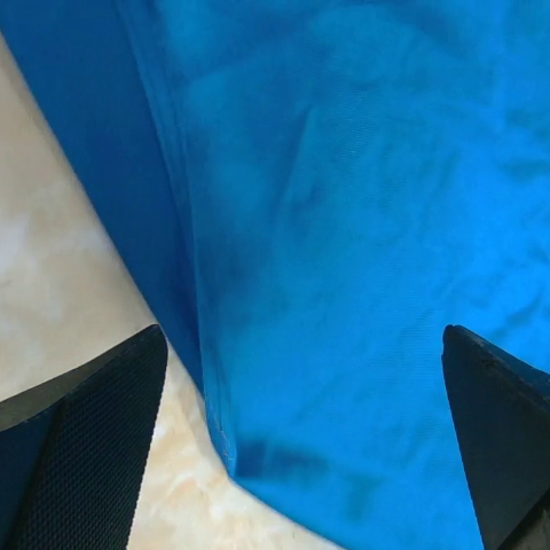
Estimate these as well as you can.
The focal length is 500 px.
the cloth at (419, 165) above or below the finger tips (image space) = above
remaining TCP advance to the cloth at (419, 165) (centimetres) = 9.4
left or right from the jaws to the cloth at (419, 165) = right
